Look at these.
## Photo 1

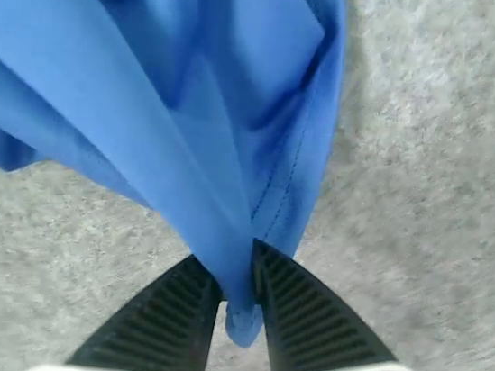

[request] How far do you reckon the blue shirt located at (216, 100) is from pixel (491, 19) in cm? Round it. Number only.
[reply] 11
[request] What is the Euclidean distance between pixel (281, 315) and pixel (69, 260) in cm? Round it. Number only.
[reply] 13
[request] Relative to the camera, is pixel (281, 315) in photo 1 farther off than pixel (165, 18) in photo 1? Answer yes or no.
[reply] No.
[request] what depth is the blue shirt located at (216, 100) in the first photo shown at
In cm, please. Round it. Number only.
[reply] 15
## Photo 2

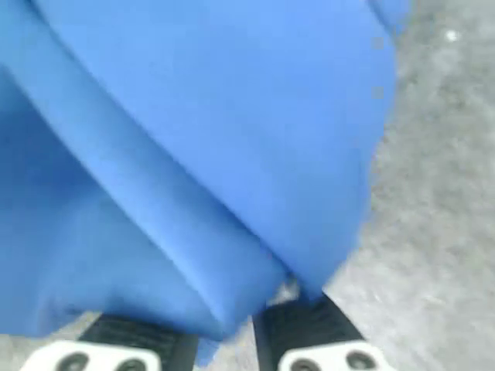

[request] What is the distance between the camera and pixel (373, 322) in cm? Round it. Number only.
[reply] 16
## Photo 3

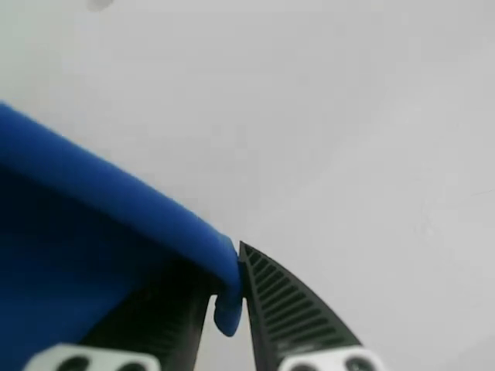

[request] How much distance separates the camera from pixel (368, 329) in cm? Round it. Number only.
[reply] 56
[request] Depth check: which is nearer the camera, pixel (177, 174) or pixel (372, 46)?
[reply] pixel (372, 46)
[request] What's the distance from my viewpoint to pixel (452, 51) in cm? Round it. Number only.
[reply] 49
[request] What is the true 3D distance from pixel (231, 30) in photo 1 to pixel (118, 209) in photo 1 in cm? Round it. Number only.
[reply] 9
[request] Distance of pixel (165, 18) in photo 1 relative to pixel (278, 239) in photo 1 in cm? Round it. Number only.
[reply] 9
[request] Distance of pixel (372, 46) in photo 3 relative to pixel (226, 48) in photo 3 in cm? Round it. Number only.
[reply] 21
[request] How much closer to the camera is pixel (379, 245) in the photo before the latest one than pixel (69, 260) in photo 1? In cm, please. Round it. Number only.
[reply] 5
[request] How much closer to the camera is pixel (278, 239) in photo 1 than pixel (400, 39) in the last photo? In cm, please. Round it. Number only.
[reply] 33
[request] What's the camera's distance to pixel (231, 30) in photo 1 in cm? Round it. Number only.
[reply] 14
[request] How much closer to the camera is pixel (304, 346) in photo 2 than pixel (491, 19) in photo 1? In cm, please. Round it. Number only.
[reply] 6
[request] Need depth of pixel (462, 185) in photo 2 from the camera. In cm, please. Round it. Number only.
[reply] 13
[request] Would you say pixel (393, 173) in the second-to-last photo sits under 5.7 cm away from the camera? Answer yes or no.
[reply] No.
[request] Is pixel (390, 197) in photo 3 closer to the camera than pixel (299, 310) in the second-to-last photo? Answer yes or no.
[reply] No.
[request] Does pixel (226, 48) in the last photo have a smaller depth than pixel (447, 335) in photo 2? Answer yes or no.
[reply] No.
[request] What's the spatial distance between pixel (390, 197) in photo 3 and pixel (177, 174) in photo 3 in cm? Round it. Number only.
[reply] 34
